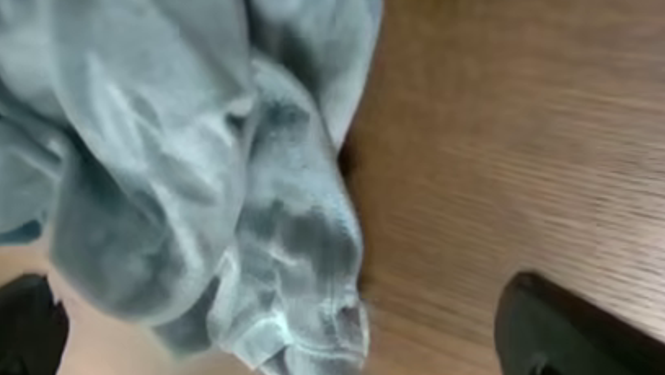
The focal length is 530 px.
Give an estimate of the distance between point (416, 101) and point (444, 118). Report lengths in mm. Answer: 9 millimeters
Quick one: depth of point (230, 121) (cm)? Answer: 13.8 centimeters
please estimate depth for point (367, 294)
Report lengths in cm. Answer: 19.7 centimeters
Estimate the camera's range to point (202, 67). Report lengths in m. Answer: 0.131 meters
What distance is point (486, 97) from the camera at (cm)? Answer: 14.0 centimeters
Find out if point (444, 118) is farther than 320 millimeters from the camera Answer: no
